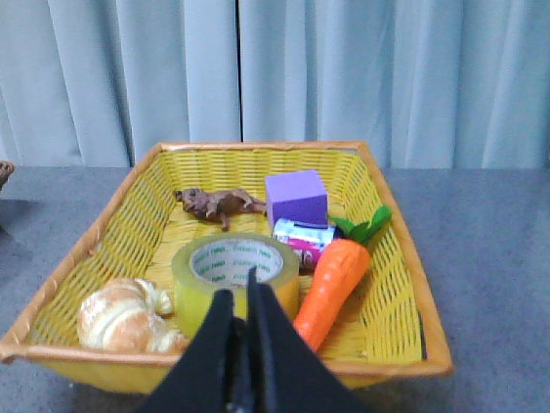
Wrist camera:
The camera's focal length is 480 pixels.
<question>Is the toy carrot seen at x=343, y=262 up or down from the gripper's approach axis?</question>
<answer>Down</answer>
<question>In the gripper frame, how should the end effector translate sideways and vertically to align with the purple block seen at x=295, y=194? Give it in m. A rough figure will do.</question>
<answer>Right by 0.06 m, down by 0.11 m</answer>
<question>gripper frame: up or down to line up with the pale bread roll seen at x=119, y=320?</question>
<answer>Down</answer>
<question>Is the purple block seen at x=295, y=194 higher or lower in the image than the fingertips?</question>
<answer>Higher</answer>
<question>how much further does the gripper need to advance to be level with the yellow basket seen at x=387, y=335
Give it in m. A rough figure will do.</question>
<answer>0.20 m</answer>
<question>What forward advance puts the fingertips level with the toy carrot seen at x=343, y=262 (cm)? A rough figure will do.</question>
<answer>26 cm</answer>
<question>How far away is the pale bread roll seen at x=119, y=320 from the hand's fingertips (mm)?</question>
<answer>254 mm</answer>
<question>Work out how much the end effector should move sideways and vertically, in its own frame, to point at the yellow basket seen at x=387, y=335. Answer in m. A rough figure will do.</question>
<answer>Right by 0.11 m, down by 0.15 m</answer>
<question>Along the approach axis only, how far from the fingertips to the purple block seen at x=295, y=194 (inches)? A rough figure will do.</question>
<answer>15 in</answer>
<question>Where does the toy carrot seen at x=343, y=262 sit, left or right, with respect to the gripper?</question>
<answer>Right</answer>
